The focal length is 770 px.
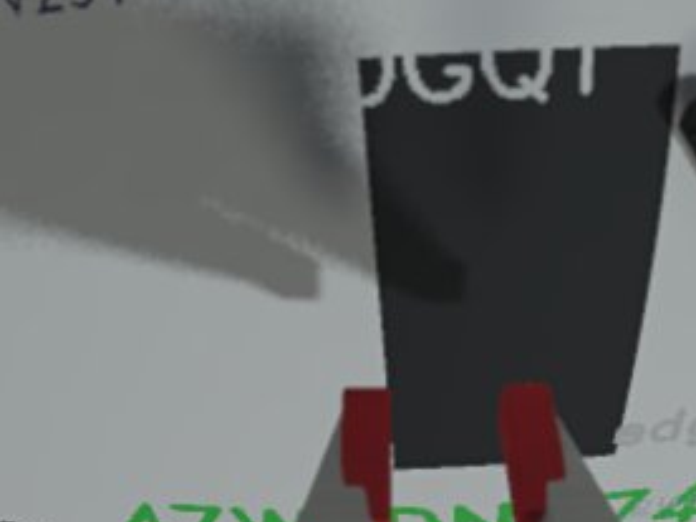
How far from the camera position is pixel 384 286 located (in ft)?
0.398

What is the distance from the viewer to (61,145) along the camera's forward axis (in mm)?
109

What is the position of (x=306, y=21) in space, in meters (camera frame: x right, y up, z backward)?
(-0.005, 0.031, -0.096)

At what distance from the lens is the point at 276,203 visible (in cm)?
11.3

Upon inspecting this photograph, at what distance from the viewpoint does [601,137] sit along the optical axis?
10.4cm

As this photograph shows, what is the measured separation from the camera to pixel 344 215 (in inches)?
4.48

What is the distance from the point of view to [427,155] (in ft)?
0.350

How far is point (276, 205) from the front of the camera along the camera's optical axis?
0.113m

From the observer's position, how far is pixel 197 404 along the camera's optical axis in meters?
0.141

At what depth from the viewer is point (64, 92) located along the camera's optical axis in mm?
104
